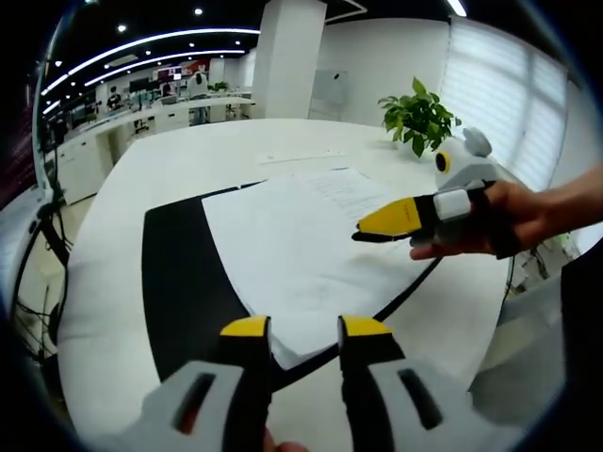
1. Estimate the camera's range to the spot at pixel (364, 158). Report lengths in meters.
It's about 0.60 meters away.
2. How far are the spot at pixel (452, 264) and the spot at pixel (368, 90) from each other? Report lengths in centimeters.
Roughly 303 centimeters.
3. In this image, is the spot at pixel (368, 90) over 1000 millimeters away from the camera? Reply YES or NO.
YES
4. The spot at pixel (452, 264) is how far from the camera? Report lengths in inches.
Roughly 11 inches.
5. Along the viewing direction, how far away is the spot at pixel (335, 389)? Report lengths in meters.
About 0.13 meters from the camera.
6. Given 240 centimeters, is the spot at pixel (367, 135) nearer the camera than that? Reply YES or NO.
YES
